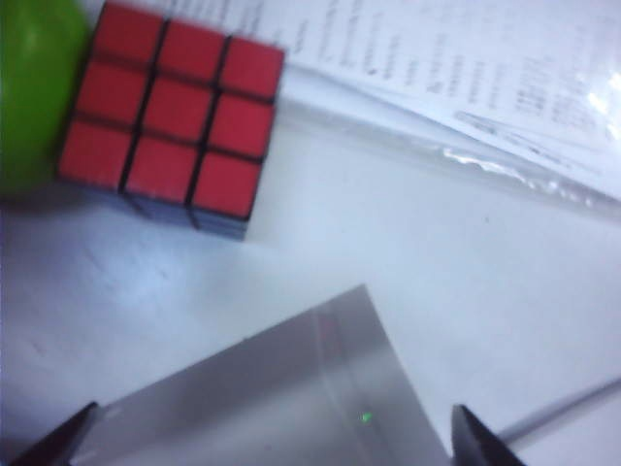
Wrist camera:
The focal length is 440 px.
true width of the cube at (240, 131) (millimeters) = 17
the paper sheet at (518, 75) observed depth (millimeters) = 207
